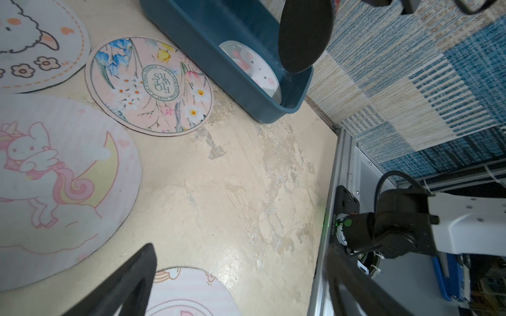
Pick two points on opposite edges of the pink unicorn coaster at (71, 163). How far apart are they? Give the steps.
Actual size ≈ 16.7 cm
Edges: (70, 100), (70, 266)
Apparent size = 266 - 100 = 166 px
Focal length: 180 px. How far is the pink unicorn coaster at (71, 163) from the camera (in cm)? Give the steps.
Depth = focal length · actual size / apparent size = 180 · 16.7 / 166 = 18.1 cm
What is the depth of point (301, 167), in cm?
37.5
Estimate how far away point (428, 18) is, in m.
0.331
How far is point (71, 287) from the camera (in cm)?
15.6
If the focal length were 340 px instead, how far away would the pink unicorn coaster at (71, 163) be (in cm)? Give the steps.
Depth = focal length · actual size / apparent size = 340 · 16.7 / 166 = 34.2 cm
